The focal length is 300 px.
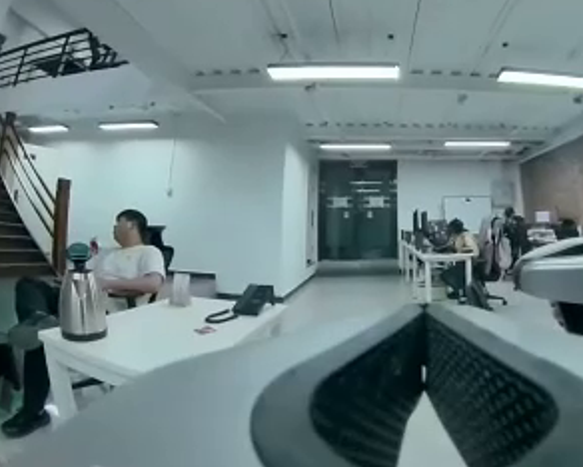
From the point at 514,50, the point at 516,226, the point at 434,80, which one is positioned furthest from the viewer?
the point at 516,226

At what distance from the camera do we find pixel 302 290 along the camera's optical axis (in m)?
5.311

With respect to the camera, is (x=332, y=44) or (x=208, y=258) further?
(x=208, y=258)

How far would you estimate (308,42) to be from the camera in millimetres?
2651

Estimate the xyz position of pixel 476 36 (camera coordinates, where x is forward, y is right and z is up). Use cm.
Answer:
(202.1, 158.5, 182.1)

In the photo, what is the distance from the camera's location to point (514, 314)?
295.0 centimetres

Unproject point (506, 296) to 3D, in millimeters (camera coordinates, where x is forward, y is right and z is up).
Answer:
(3554, 2855, -1051)

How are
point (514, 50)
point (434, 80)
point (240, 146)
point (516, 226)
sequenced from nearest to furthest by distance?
point (514, 50) < point (434, 80) < point (516, 226) < point (240, 146)

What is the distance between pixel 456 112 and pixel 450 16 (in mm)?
2360

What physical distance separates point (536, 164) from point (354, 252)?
13.095 feet

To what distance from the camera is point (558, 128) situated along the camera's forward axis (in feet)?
11.755

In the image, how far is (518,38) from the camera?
1862 mm

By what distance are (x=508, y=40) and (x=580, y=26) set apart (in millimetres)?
733

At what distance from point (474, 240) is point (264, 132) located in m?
3.501

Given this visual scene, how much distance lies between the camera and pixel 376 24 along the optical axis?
219.2 cm

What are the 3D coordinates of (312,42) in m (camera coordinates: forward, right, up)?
(2.637, 0.082, 1.821)

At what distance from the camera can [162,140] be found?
5.262 m

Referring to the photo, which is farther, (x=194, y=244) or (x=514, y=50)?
(x=194, y=244)

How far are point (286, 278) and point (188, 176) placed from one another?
222.8cm

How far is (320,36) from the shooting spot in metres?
2.516

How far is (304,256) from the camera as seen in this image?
5.676 metres

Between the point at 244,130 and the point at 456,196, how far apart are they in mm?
3698

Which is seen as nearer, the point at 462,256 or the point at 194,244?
the point at 462,256
